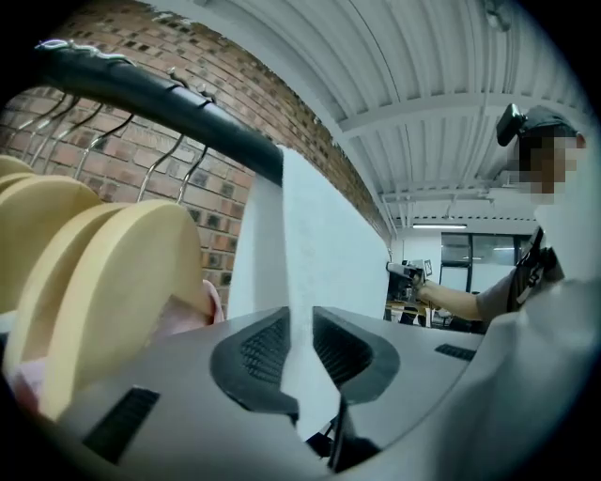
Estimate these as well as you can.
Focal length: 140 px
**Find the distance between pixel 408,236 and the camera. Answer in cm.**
327.9 centimetres.

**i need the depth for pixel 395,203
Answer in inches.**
The depth is 83.5 inches.

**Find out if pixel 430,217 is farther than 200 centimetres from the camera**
yes

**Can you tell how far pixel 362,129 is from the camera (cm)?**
110.1 centimetres from the camera.

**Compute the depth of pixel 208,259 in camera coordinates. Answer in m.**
It's 0.416 metres away.

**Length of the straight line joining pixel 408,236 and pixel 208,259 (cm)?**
Roughly 433.3 centimetres in a straight line.

